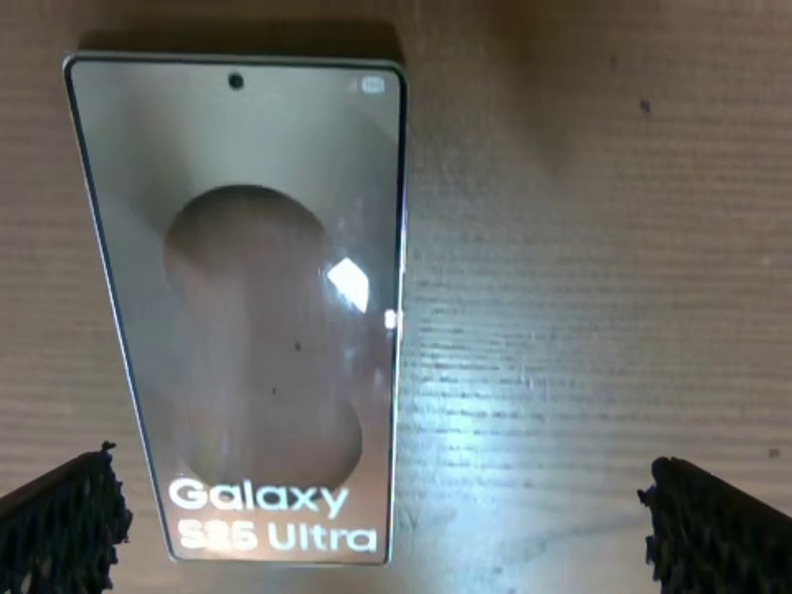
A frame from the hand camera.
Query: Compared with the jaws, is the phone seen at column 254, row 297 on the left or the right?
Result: left
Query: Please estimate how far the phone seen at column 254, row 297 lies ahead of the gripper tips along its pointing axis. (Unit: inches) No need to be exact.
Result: 2
